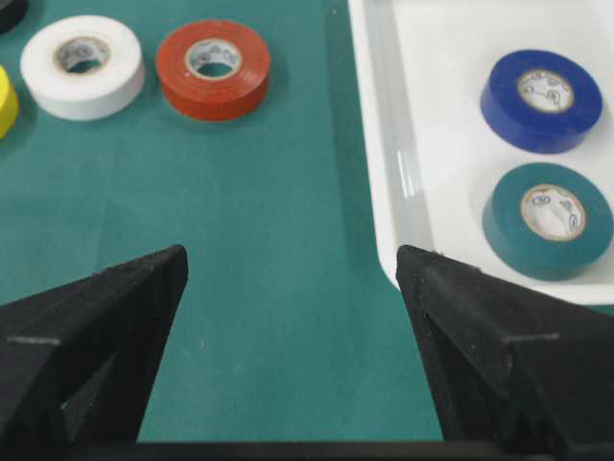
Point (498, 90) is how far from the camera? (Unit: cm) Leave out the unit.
39.8
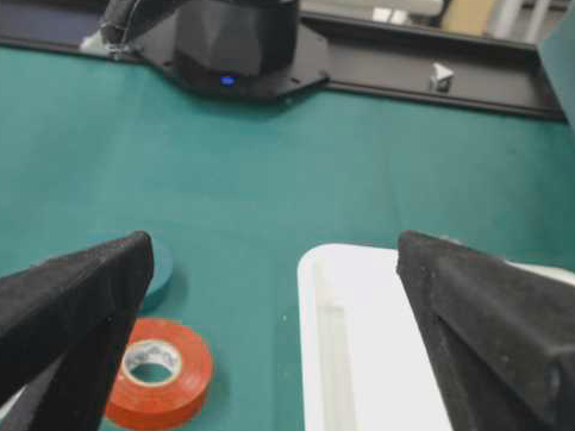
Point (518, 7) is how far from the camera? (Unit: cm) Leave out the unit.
249.9
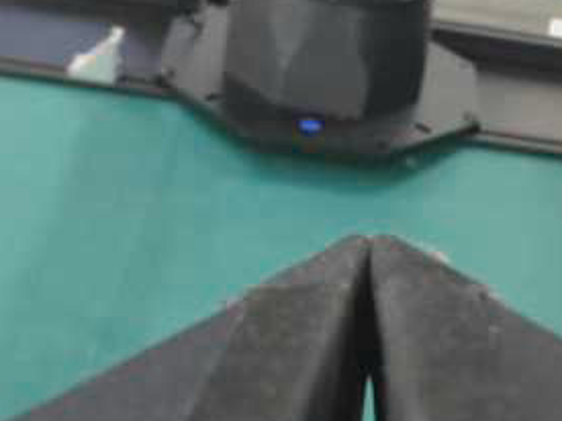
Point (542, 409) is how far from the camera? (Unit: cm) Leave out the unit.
9.5
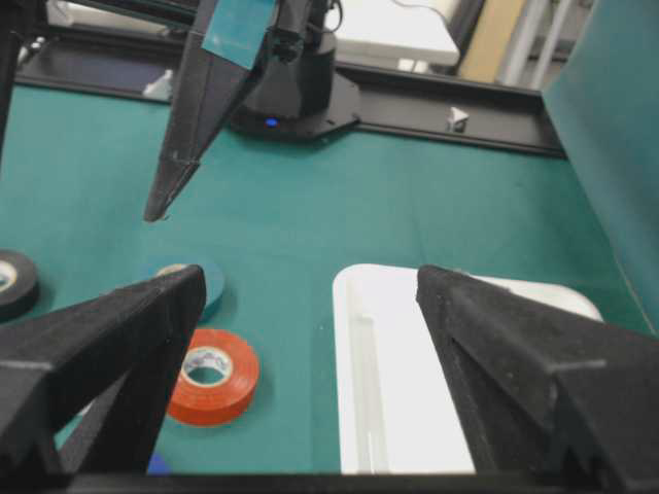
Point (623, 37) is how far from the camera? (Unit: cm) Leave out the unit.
71.1
